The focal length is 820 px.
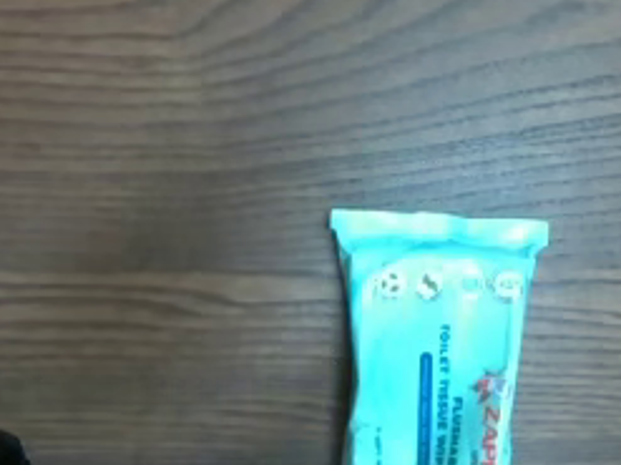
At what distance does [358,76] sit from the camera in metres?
0.344

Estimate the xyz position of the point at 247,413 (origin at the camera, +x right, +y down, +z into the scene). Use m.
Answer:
(-0.024, 0.072, 0.340)

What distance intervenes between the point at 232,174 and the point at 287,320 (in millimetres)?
64

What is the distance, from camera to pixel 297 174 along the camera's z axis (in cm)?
34.3

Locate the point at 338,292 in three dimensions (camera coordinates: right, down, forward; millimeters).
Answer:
(12, 25, 341)

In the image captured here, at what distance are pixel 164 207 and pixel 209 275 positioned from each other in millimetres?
33

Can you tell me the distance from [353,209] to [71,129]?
4.61 inches

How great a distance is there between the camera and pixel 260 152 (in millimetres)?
344

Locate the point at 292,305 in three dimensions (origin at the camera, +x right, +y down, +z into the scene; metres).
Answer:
(-0.006, 0.029, 0.341)

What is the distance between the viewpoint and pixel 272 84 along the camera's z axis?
34.5cm

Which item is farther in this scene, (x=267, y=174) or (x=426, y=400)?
(x=267, y=174)

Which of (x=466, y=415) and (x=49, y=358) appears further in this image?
(x=49, y=358)

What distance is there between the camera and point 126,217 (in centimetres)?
34.4

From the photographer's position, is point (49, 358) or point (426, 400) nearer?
point (426, 400)

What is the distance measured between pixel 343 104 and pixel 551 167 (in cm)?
9.3

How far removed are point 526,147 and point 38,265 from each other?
0.668 ft

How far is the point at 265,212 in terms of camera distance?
343 millimetres

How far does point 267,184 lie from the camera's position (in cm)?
34.3

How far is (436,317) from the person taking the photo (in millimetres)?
318

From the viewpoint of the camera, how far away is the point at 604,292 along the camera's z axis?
339 millimetres

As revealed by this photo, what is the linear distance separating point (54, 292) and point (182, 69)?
0.102m
